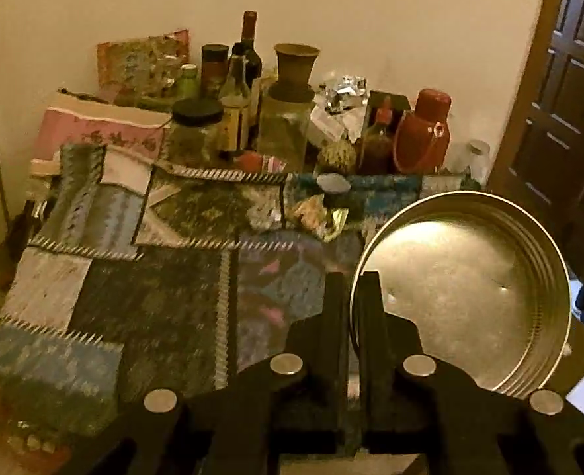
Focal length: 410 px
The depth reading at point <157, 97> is thirty-five inches.
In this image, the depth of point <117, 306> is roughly nineteen inches.
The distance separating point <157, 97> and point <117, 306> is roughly twenty-three inches.
